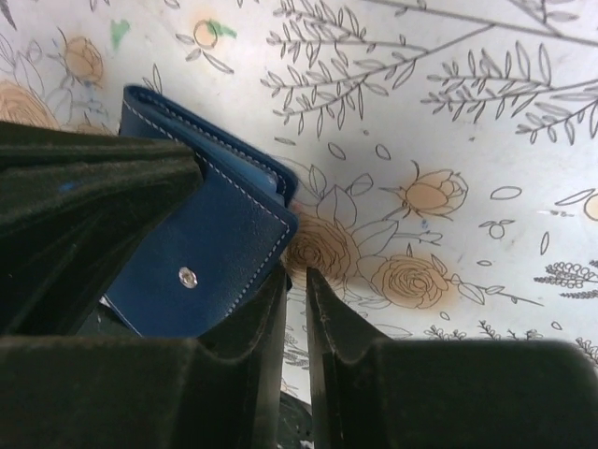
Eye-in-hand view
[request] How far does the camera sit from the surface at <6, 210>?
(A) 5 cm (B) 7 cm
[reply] B
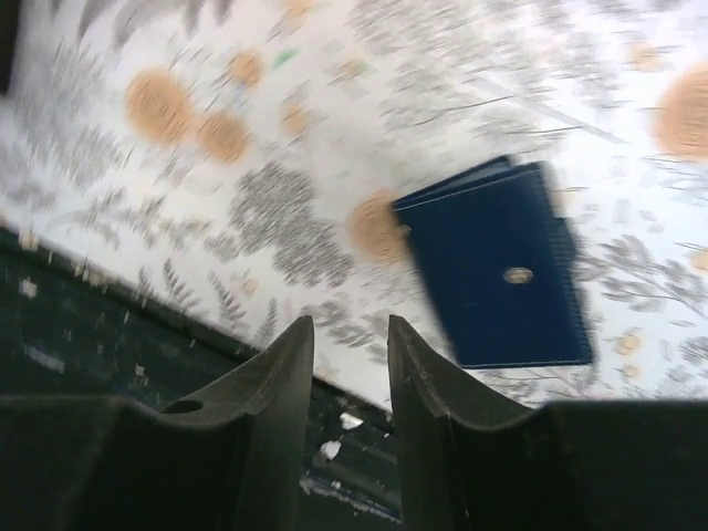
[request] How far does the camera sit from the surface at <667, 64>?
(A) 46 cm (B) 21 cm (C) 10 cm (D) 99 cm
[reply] B
